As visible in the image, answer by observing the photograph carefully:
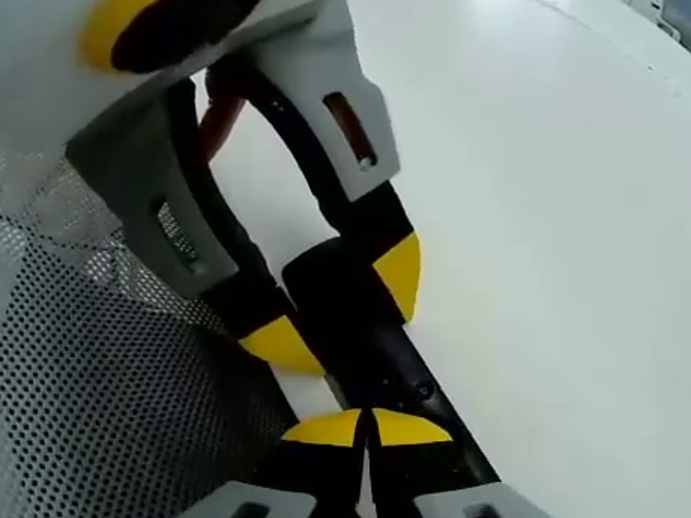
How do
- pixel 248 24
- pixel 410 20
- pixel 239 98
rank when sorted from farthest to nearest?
pixel 410 20 → pixel 239 98 → pixel 248 24

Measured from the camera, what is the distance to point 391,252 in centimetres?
12.6

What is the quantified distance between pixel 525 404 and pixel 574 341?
0.148 ft

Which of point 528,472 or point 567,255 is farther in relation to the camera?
point 567,255

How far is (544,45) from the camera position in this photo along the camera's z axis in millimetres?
254

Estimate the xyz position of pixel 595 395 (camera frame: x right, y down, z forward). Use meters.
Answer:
(0.133, 0.073, 0.118)

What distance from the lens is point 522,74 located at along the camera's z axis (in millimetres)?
228

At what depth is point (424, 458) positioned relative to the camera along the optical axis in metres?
0.073

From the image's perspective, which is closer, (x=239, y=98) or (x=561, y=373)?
(x=239, y=98)

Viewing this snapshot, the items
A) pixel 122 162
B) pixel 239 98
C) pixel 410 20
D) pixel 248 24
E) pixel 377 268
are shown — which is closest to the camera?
pixel 248 24

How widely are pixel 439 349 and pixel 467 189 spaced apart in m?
0.098

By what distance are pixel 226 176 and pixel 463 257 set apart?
0.547 ft

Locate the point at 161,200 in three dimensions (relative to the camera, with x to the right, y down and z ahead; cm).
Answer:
(-5.8, -1.8, 8.6)

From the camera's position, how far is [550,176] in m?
0.177

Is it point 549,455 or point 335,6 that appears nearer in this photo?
point 335,6

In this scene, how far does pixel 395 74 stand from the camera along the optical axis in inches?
9.38

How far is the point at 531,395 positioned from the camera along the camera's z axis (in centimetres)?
12.7

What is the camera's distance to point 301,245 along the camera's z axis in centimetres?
17.8

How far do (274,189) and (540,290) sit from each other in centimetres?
17.1

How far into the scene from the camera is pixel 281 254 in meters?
0.177

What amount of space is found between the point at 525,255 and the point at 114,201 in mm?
190

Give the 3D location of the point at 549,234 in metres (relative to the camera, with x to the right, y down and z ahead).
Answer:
(0.121, -0.015, 0.161)

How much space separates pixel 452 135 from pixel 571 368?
0.167 m
